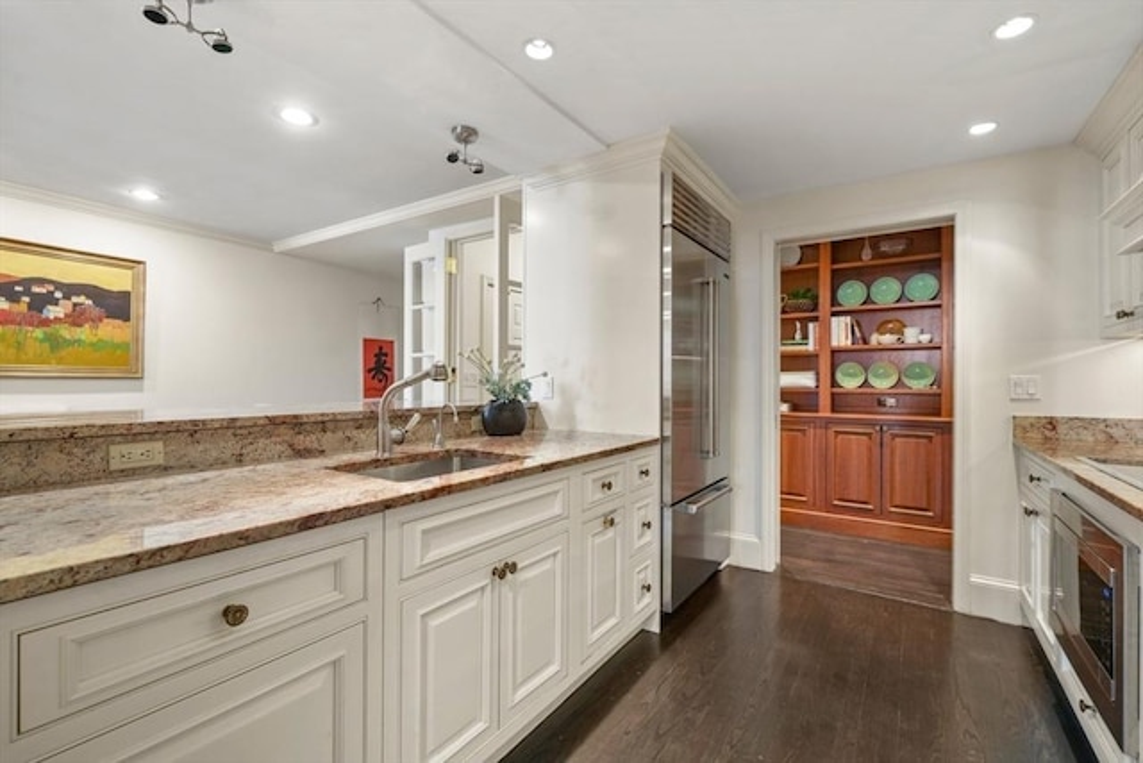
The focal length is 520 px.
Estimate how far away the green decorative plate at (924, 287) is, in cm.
385.2
